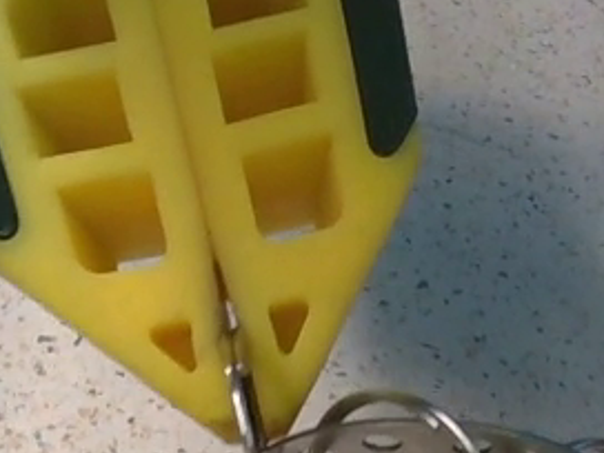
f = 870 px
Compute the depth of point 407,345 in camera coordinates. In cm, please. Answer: It's about 27.7cm away.
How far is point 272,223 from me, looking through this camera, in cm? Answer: Maybe 10.7cm.
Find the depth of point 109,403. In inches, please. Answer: 10.0in from the camera.
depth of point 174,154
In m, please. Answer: It's about 0.097m away.
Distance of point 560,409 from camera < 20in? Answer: Yes
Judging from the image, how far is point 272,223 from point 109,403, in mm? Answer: ~166mm
